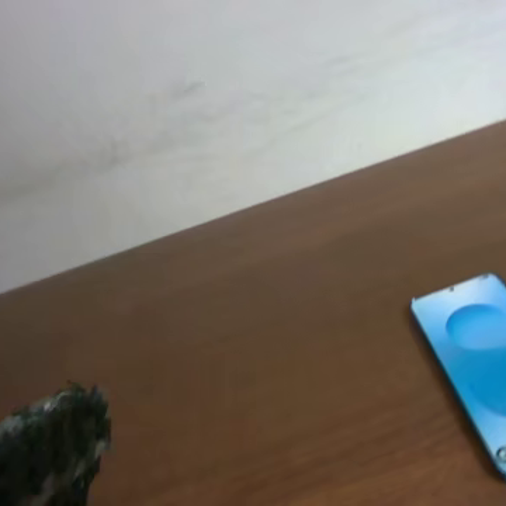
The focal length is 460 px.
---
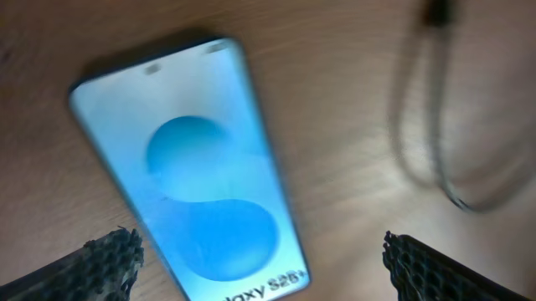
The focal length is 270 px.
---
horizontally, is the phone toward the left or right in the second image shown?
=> left
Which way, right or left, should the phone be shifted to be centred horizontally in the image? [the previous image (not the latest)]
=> left
